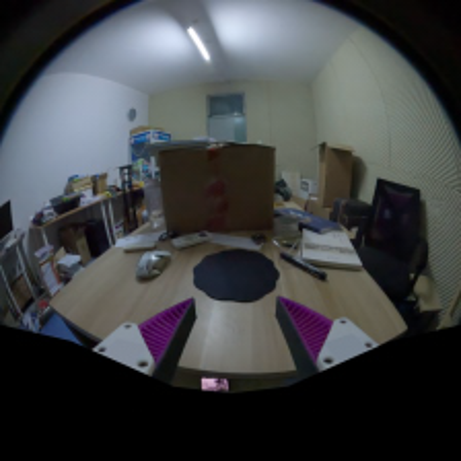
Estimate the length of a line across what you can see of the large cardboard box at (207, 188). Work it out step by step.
Physical span: about 40.4 cm
Opposite edges: (162, 191), (273, 186)
Span in pixels = sqrt((273 - 162)^2 + (191 - 186)^2) = 111 px
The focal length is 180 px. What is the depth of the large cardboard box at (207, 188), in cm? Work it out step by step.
Distance from the camera = focal length * physical span / span in pixels = 180 * 40.4 / 111 = 65.5 cm
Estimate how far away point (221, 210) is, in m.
0.648
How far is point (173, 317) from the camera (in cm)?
11.4
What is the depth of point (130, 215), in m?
2.611
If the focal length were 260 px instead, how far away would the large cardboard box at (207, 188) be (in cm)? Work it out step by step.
Distance from the camera = focal length * physical span / span in pixels = 260 * 40.4 / 111 = 94.6 cm
